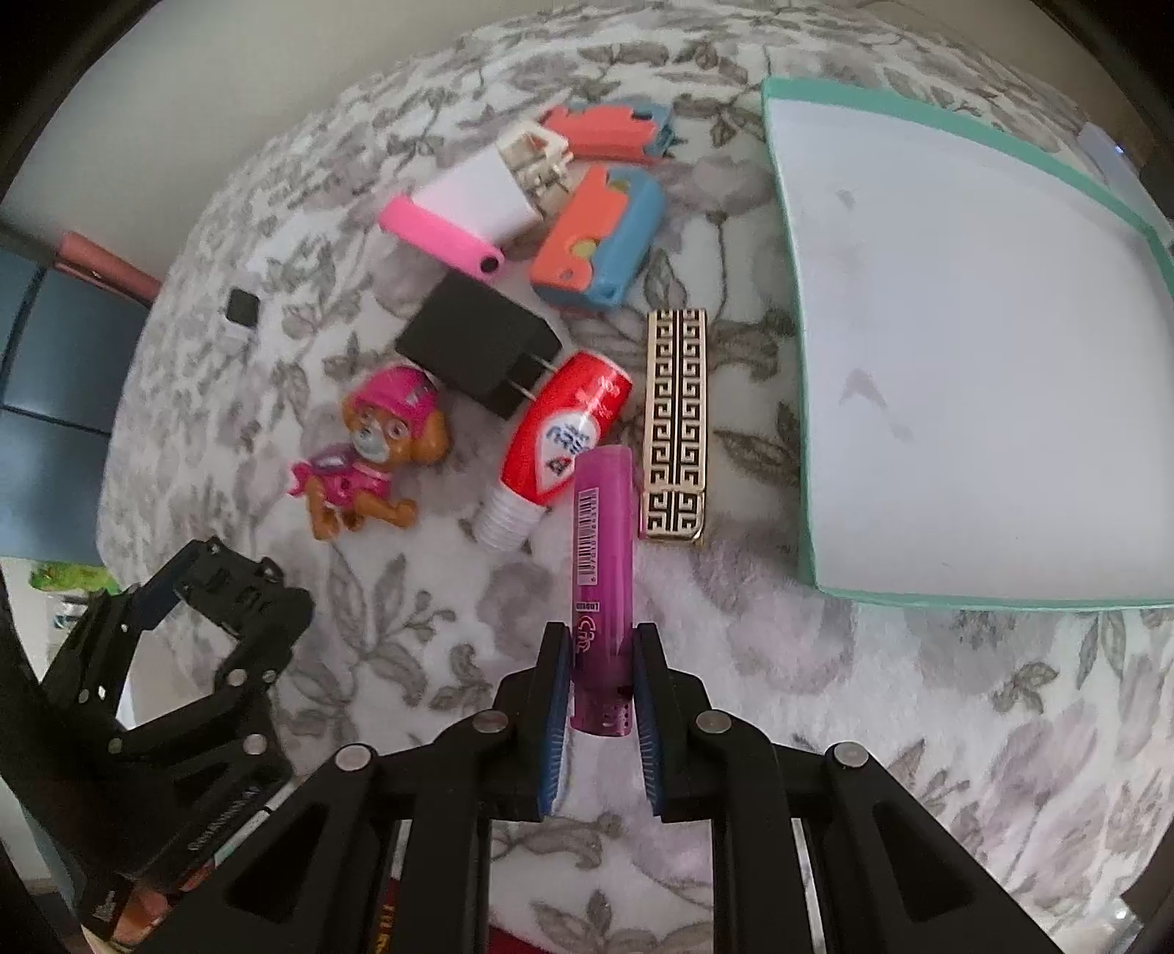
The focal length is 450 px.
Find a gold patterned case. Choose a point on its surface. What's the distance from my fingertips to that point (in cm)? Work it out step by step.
Where the fingertips would meet: at (598, 641), depth: about 12.9 cm
Gold patterned case: at (676, 425), depth: about 13.8 cm
Forward = object depth - fingertip depth = 13.8 - 12.9 = 0.9 cm
Right of the fingertips: about 2.4 cm
Down from the fingertips: about -6.5 cm
Total distance = sqrt(forward^2 + right^2 + down^2) = sqrt(0.9^2 + 2.4^2 + (-6.5)^2) = 7.0 cm
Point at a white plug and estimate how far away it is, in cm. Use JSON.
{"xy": [483, 191], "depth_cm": 14.1}
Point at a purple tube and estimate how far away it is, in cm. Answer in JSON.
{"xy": [602, 543], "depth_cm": 11.8}
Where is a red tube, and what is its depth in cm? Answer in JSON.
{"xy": [560, 439], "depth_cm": 14.1}
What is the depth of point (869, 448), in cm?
13.0
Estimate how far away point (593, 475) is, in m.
0.122
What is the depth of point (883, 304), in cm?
13.1
